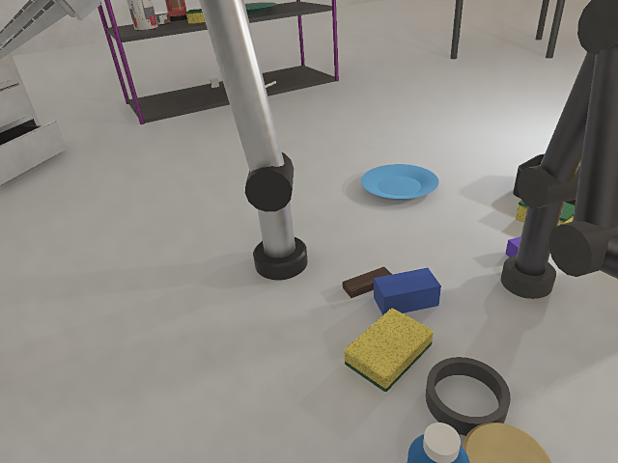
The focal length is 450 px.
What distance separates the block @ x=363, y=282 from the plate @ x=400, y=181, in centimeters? 37.9 cm
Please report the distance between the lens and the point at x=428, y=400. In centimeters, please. 52.8 cm
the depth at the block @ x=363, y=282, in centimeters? 71.2 cm
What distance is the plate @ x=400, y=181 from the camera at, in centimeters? 101.4 cm
